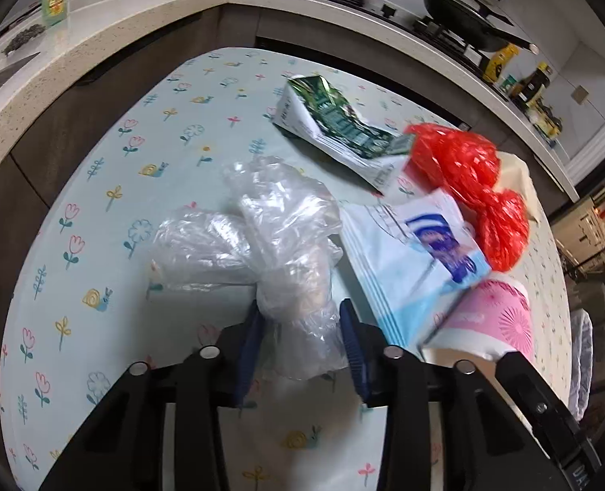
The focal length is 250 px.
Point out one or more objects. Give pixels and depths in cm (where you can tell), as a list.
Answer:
- flower-print cloth (97,189): 13.1 cm
- kitchen counter (97,32)
- crumpled clear plastic bag (268,229)

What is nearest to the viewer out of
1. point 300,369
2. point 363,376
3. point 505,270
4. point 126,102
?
point 363,376

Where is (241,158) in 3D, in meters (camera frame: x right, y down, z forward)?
(-0.045, -0.064, 0.172)

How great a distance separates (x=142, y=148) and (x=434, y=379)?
22.8 cm

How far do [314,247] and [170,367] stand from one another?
7.6 centimetres

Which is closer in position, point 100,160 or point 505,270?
point 100,160

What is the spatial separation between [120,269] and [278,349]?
0.100 m

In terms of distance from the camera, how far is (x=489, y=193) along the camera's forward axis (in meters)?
0.173

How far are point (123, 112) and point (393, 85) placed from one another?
1.812 feet

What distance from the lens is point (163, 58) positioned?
26.2 cm

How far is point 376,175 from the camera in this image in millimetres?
165

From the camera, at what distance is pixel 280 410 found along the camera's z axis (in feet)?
0.350

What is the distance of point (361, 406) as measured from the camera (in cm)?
11.6

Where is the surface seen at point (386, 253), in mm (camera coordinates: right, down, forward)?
(45, 5, 128)

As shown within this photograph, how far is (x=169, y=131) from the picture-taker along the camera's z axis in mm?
169

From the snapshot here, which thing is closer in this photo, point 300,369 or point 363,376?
point 363,376

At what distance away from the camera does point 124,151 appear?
5.91 inches

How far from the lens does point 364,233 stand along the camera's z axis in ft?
0.443
